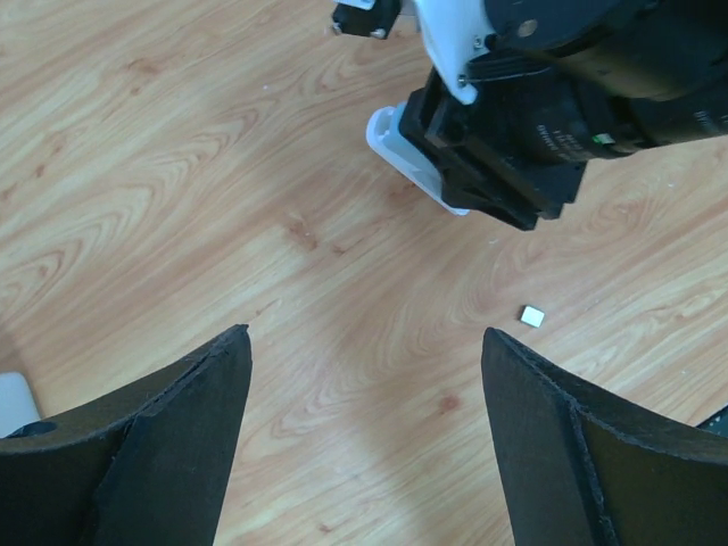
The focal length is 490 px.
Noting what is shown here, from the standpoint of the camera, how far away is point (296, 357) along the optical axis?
371 mm

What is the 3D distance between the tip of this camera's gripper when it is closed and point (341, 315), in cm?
22.4

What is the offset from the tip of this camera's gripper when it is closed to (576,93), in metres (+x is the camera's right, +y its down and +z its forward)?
(0.080, -0.087, 0.036)

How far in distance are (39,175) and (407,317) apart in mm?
307

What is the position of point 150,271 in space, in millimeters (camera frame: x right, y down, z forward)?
(-163, -1, 377)

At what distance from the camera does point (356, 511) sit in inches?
14.30

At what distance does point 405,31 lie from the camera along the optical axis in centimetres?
38.4

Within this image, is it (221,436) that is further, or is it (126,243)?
(126,243)

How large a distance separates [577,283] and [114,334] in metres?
0.354

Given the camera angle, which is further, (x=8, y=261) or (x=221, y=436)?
(x=8, y=261)

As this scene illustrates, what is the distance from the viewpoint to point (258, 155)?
38.1 cm

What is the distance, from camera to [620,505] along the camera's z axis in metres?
0.068

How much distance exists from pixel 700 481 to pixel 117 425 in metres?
0.076

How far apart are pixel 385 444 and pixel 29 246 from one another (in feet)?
1.027

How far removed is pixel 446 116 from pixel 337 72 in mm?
205

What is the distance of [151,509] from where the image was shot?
0.080m

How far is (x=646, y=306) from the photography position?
14.47 inches

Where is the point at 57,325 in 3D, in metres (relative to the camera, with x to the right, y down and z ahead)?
(-0.235, 0.041, 0.376)

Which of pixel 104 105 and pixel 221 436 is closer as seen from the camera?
pixel 221 436

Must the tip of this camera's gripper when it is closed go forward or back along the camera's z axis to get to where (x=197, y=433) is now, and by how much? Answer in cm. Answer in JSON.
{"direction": "back", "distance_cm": 4.8}

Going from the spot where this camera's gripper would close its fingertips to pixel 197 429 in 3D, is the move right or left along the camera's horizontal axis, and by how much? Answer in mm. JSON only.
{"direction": "left", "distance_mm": 34}

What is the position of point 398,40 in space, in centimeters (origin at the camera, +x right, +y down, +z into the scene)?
(2.7, -18.2, 38.4)

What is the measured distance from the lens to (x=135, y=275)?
377mm

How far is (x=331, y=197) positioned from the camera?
14.86 inches

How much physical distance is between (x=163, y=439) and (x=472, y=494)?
1.084 ft
